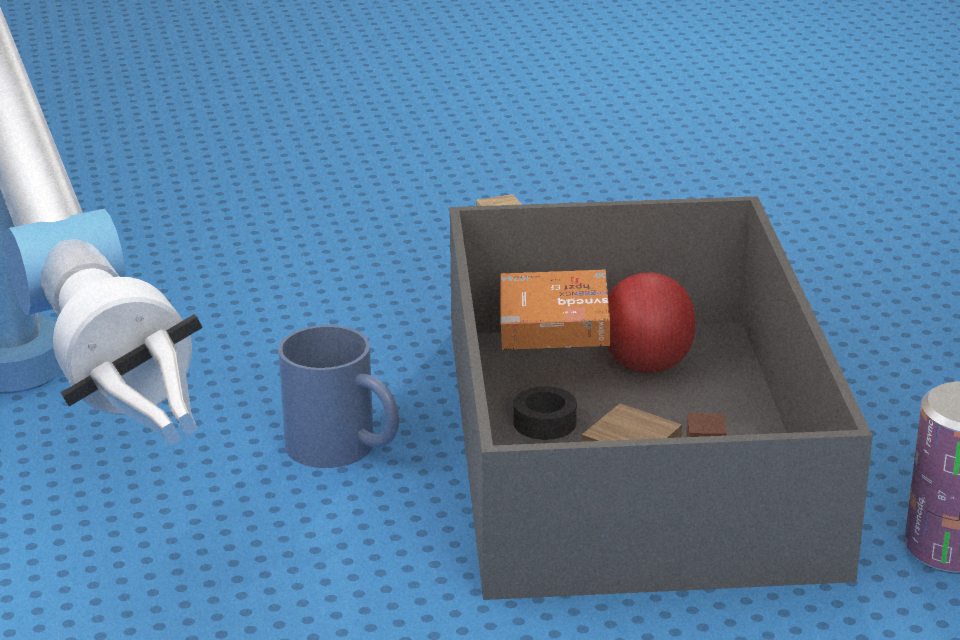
**At what distance from the camera does the mug at x=331, y=397 appear?**
1.40 m, roughly.

**What is the depth value of the box at x=554, y=309?**
Roughly 1.48 m from the viewpoint.

**Depth to the spot at x=769, y=559, please.**
1.28 m or so.

**How far from the camera would you say the spot at x=295, y=372 is?**
Close to 1.40 m.

